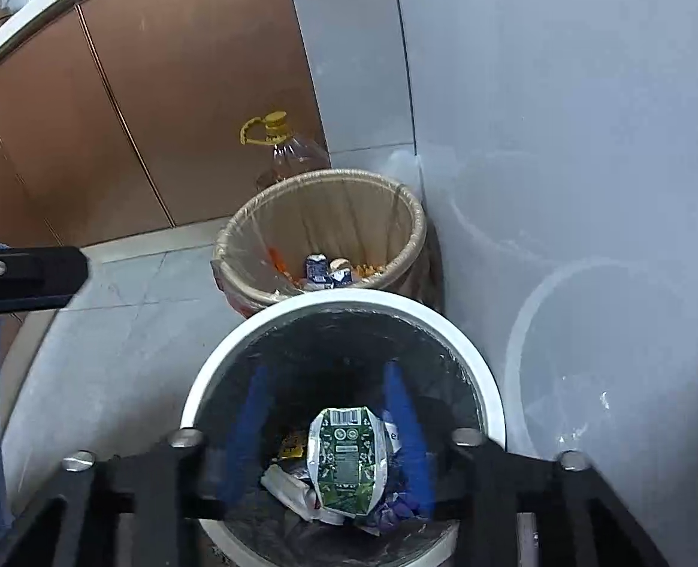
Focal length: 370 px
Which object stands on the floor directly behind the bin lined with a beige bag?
A plastic bottle
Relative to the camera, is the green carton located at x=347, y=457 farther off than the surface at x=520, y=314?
Yes.
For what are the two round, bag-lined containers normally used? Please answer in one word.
Waste
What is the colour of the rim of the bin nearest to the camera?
White
